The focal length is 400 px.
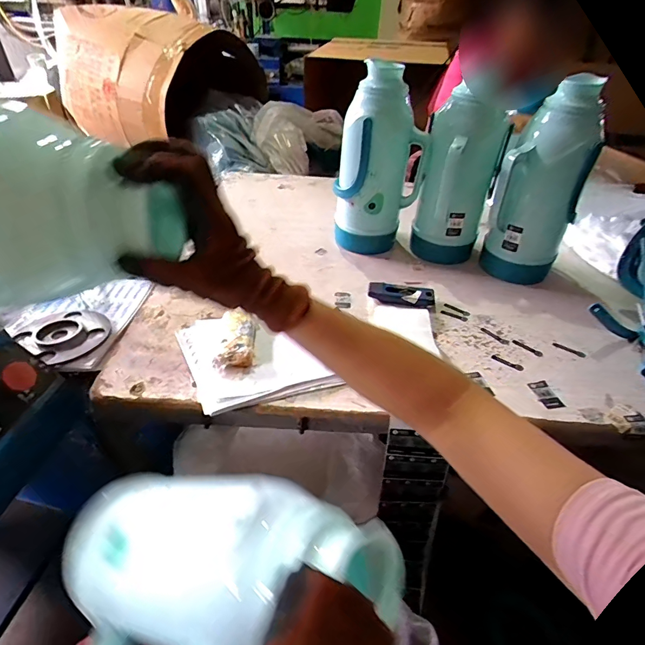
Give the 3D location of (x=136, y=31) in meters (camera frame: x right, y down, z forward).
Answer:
(-0.696, -1.091, 1.503)

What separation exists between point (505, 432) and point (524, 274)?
70.0 cm

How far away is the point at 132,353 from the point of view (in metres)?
0.675

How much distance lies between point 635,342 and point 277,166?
1.294 meters

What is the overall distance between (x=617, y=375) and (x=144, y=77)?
175.4 centimetres

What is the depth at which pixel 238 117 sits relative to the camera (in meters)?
1.686

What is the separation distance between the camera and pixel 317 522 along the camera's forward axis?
34.2cm

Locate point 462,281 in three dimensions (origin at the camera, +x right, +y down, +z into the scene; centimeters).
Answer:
(31.9, -9.3, 91.2)

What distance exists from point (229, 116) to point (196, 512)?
5.478 feet

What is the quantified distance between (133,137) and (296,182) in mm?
726

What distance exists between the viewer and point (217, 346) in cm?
65.2

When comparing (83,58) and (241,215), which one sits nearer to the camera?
(241,215)

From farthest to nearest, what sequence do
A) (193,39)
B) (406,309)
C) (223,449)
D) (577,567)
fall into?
1. (193,39)
2. (406,309)
3. (223,449)
4. (577,567)

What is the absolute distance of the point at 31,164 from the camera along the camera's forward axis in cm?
24.7

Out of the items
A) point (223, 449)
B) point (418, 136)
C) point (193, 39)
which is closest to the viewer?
point (223, 449)

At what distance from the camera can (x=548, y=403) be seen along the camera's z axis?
630 millimetres

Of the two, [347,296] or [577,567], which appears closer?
[577,567]

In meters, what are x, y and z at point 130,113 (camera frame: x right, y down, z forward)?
(-0.736, -0.802, 1.540)

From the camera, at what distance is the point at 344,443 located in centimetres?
77.7

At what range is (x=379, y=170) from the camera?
89.7 cm

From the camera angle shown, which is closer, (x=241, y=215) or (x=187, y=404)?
(x=187, y=404)

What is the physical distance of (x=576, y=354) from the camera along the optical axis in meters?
0.729

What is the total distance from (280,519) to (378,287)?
1.920 feet
